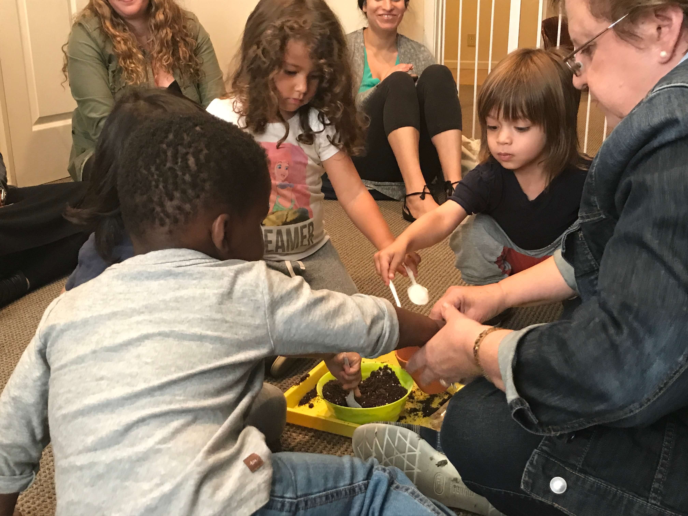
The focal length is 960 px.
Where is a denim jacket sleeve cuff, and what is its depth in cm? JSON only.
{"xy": [509, 360], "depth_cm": 135.1}
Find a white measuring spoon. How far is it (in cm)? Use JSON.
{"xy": [351, 392], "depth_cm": 181.7}
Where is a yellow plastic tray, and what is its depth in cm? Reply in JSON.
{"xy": [327, 416], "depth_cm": 180.9}
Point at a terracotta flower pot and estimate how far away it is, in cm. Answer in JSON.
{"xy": [416, 374], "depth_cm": 175.5}
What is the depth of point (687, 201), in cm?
121.7
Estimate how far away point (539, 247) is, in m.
2.166
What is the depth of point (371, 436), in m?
1.664
